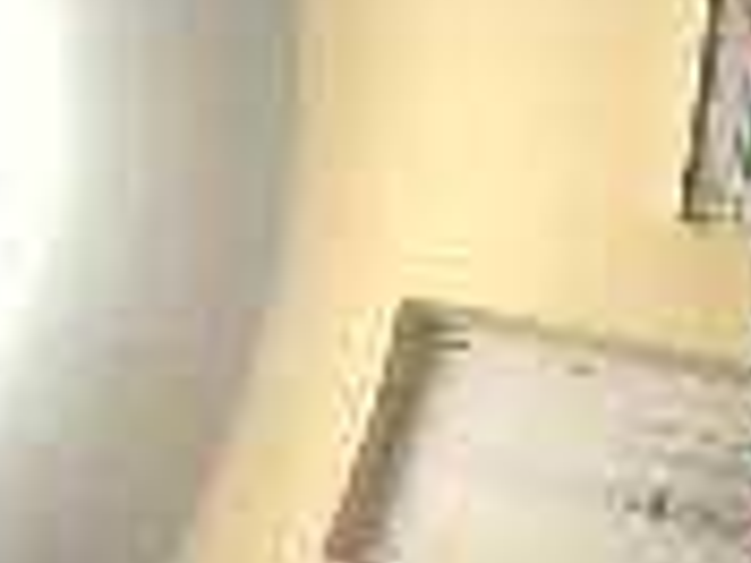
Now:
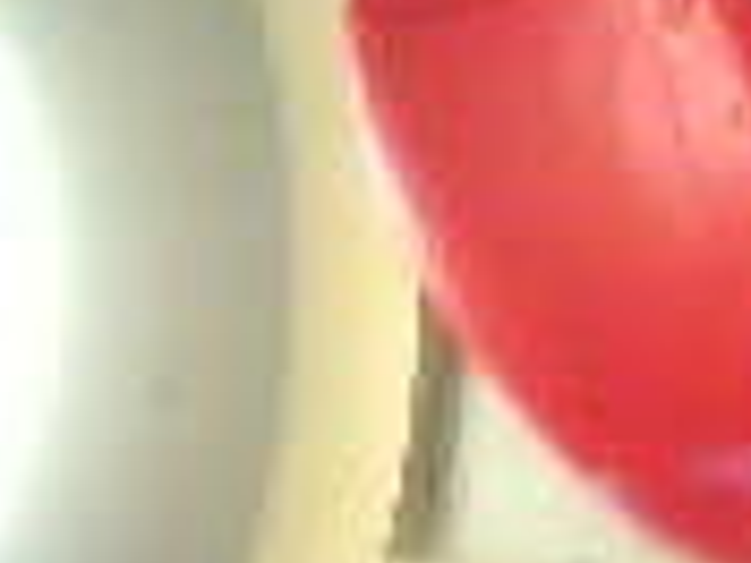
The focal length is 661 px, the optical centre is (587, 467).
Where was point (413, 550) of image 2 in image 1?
[349, 551]
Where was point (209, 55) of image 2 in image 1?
[240, 30]
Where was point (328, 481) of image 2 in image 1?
[274, 470]
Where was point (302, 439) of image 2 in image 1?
[255, 424]
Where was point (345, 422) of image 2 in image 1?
[301, 414]
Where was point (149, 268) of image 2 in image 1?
[140, 225]
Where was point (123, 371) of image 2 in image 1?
[94, 321]
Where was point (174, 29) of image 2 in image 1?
out of view
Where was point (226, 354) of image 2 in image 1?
[197, 325]
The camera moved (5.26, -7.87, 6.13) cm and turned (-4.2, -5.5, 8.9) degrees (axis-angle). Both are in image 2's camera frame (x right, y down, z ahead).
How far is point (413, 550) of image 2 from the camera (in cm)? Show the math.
Match in image 1: (349, 551)
Lens distortion: too large to triangulate
Estimated depth ≈ 346.1 cm
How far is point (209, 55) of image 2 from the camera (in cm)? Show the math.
Match in image 1: (240, 30)
Lens distortion: too large to triangulate
Estimated depth ≈ 269.9 cm
